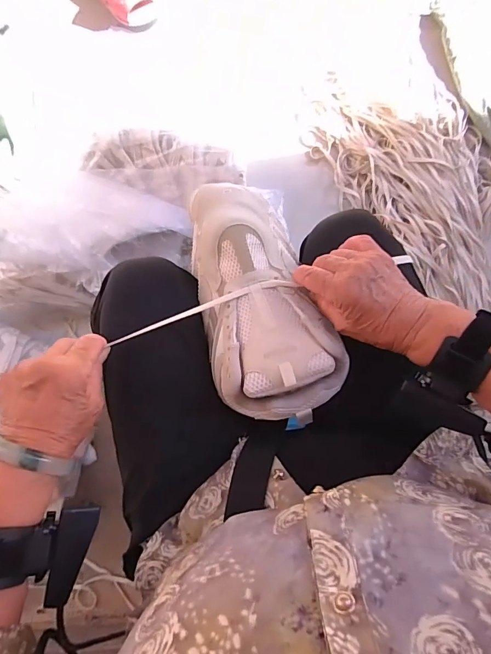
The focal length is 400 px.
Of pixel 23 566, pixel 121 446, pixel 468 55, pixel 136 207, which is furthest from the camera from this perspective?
pixel 468 55

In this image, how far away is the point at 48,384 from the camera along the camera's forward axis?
0.949ft

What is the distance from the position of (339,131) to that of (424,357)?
707 mm

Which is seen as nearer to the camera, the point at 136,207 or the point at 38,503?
the point at 38,503

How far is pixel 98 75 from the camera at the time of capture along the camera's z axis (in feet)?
3.070

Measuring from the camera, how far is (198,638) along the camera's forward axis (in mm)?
181

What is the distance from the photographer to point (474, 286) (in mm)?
773

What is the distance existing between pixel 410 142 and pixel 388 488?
75.8cm

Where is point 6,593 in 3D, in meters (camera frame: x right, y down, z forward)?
(-0.160, 0.178, 0.265)

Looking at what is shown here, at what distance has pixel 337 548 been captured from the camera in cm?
20.6

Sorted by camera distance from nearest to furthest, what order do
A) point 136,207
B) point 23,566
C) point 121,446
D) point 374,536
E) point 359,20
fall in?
point 374,536
point 23,566
point 121,446
point 136,207
point 359,20

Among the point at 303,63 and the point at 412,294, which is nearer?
the point at 412,294

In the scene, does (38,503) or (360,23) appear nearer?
(38,503)

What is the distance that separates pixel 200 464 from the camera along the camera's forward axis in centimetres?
39.3

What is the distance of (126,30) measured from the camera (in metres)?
0.935

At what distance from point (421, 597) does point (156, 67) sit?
1097mm

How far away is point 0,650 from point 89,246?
0.550m

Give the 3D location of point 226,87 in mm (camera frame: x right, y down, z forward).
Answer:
(-45, -559, 928)

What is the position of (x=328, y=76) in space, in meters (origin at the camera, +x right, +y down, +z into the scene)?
(0.185, -0.558, 0.887)

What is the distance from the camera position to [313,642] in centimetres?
17.3

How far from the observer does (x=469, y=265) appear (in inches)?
30.43

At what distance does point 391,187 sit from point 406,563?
0.749 m

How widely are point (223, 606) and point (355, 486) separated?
0.108 meters
